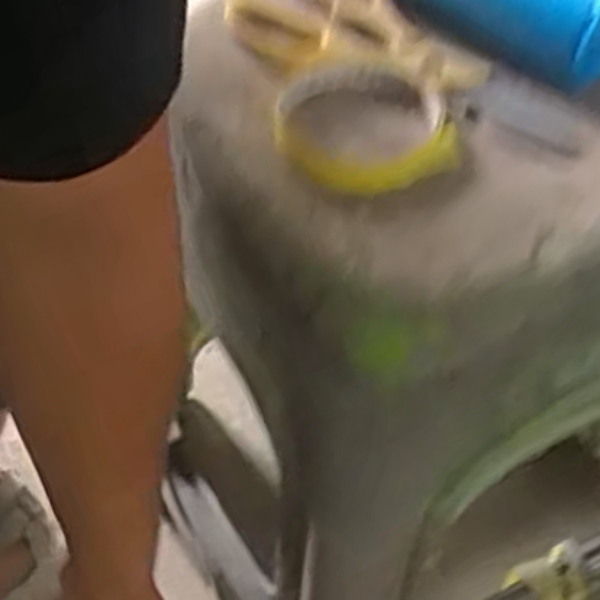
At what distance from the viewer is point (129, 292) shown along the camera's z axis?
0.410 m

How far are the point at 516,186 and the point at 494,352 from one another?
0.270 ft

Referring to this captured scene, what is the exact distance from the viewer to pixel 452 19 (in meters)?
0.543

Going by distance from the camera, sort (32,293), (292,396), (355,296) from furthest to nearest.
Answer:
(292,396) > (355,296) > (32,293)

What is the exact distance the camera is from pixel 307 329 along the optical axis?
1.531 feet

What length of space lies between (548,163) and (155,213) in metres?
0.207

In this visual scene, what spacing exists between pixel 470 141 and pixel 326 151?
72mm

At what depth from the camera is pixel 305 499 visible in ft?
1.760

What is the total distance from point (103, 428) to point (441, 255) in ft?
0.571

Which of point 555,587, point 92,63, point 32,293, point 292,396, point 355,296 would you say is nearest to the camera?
point 92,63

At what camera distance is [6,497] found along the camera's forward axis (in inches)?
33.37

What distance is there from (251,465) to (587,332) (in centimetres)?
54.0

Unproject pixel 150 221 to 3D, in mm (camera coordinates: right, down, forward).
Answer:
(-63, -33, 405)

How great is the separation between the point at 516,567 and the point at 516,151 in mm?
374

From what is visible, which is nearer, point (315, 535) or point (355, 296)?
point (355, 296)

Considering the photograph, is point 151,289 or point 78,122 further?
point 151,289

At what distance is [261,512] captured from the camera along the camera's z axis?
94.4cm

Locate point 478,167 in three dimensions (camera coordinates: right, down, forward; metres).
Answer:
(0.087, -0.064, 0.490)

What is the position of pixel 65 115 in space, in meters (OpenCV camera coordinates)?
(-0.079, -0.062, 0.326)

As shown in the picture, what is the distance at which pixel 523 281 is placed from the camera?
0.461m

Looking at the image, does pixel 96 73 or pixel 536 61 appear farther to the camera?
pixel 536 61

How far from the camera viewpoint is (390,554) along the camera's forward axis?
561 millimetres

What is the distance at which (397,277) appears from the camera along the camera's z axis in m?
0.448
